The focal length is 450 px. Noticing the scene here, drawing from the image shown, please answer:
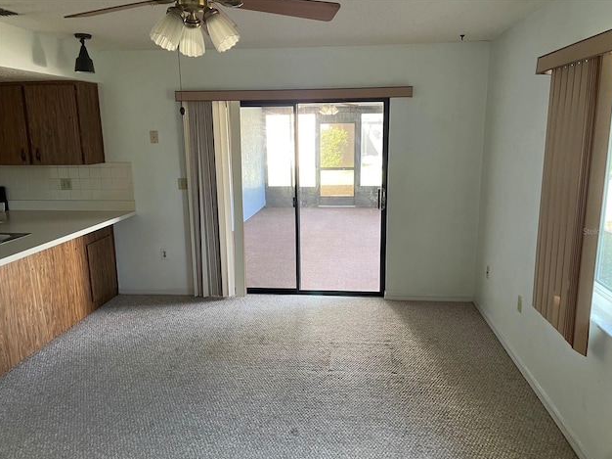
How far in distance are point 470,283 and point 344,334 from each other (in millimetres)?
1461

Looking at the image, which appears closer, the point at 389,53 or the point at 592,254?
the point at 592,254

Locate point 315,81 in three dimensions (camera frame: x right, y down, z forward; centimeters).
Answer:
(8, -133, 406)

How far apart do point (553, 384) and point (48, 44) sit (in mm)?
4238

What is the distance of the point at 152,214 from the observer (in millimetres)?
4449

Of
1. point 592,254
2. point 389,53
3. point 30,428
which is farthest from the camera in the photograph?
point 389,53

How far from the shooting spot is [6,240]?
3.27 m

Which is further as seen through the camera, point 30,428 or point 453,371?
point 453,371

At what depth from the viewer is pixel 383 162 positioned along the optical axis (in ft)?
13.7

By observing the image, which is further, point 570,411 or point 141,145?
point 141,145

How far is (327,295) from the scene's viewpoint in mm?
4513

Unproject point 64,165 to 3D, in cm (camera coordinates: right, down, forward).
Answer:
(-230, -60, 428)

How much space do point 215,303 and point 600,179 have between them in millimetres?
3338

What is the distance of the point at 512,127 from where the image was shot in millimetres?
3259

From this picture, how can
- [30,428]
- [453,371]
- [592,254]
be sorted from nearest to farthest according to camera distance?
[592,254] → [30,428] → [453,371]

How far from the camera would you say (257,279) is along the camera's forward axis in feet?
16.0

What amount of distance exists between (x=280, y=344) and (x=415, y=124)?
88.7 inches

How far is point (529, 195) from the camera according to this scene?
9.60 ft

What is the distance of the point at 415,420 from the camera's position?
2.53 metres

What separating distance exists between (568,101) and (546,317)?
3.71ft

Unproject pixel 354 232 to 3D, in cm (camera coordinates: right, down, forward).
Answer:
(62, 4, 574)

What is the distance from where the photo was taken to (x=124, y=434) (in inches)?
96.1

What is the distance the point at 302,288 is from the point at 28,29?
10.5 ft
